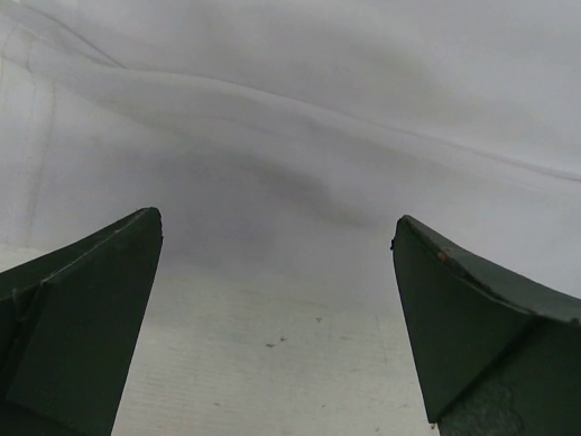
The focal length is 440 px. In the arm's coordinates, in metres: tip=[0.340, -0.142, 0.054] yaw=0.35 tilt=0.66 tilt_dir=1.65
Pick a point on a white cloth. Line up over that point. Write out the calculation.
White cloth: pixel (291, 73)
Spot straight below the gripper: (260, 189)
Error right in the picture ≈ 0.012 m
Error up in the picture ≈ 0.048 m
Picture right, in the arm's axes = (cos(yaw), sin(yaw)) = (cos(0.35), sin(0.35)) = (0.939, 0.343)
Picture up, in the arm's axes = (-sin(yaw), cos(yaw)) = (-0.343, 0.939)
Move = error right * picture right + error up * picture up = 0.012 * (0.939, 0.343) + 0.048 * (-0.343, 0.939) = (-0.005, 0.049) m
New position = tip + move = (0.340, -0.142) + (-0.005, 0.049) = (0.335, -0.093) m
Distance to move = sqrt((-0.005)^2 + 0.049^2) = 0.049 m
Lined up to begin with (within 0.02 m)? 0.049 >= 0.02, so no
